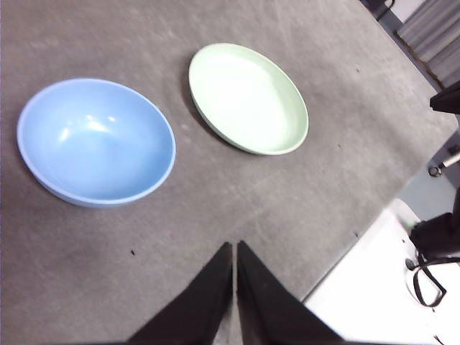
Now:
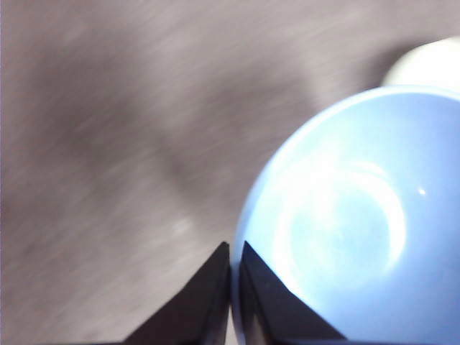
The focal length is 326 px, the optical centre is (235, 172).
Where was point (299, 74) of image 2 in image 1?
[138, 61]
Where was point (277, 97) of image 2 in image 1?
[124, 72]
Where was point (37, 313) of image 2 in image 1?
out of view
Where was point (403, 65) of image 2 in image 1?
[204, 54]
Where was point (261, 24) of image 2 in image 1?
[107, 34]
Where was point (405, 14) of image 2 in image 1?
[205, 34]
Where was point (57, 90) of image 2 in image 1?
out of view
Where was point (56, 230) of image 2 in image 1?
out of view
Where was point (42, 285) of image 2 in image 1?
out of view
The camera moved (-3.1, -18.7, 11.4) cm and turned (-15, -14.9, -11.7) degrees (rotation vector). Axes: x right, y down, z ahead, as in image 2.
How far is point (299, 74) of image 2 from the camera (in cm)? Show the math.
In image 1: (138, 61)
Lens distortion: small
Without the rotation = (138, 61) rotated by (15, 14.9, 11.7) degrees = (254, -51)
Shift in y = -51 − 74 = -125 px
Pixels from centre = -51 − 172 = -223 px
Depth = (focal length × move down − pixels from centre × move ahead) ÷ shift = (326 × (-18.7) − (-223) × 11.4) ÷ (-125) = (-6096.2 − (-2542.2)) ÷ (-125) = -3554 ÷ (-125) = 28.4 cm
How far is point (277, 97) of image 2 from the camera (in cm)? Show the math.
In image 1: (124, 72)
Lens distortion: small
Without the rotation = (124, 72) rotated by (15, 14.9, 11.7) degrees = (238, -39)
Shift in y = -39 − 97 = -136 px
Pixels from centre = -39 − 172 = -211 px
Depth = (focal length × move down − pixels from centre × move ahead) ÷ shift = (326 × (-18.7) − (-211) × 11.4) ÷ (-136) = (-6096.2 − (-2405.4)) ÷ (-136) = -3690.8 ÷ (-136) = 27.1 cm
